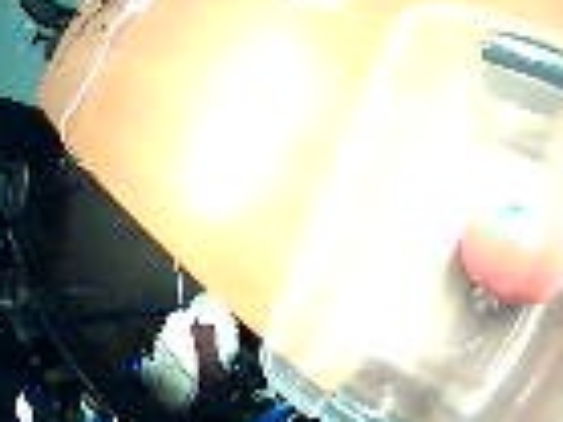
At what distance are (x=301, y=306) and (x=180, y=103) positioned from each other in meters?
0.63

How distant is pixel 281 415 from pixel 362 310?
65.6cm

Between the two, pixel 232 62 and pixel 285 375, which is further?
pixel 232 62

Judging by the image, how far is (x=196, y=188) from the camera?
2.122 feet

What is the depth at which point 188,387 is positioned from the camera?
1.01 metres

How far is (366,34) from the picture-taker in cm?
52.2

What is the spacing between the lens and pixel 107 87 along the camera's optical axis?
3.193 ft

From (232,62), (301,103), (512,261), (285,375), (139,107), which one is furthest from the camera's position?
(139,107)

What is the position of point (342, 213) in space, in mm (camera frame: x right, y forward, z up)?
(61, 306, -1)

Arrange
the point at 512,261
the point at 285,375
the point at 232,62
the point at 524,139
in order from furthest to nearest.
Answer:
the point at 232,62 > the point at 524,139 > the point at 285,375 > the point at 512,261

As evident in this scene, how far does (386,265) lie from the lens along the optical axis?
425 mm

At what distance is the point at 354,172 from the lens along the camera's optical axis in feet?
0.97

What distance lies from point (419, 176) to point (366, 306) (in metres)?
0.20

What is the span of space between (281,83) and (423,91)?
0.30 metres

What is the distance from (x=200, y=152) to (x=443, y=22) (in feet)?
1.71

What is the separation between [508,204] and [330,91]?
367mm

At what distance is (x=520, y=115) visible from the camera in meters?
0.34

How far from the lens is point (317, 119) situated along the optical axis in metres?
0.54

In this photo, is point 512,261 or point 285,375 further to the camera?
point 285,375

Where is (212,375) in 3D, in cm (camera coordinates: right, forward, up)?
(-26.2, 103.1, -62.1)

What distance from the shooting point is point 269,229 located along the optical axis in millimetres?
540

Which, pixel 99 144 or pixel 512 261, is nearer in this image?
pixel 512 261

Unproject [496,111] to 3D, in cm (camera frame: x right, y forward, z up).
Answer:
(29.7, 37.0, 14.8)
